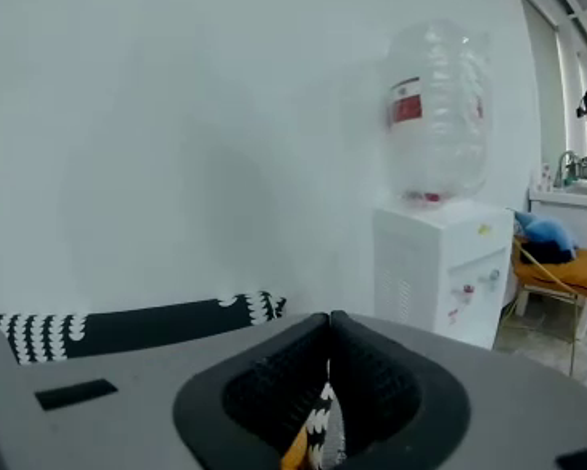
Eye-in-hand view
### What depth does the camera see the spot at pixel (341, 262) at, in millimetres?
728 millimetres

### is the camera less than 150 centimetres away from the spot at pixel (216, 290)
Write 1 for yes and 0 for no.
1

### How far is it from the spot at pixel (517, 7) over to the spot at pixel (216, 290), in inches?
88 inches

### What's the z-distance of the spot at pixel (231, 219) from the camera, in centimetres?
61 centimetres

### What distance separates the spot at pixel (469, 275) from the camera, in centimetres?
51 centimetres

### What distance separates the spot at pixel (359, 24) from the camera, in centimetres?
55 centimetres

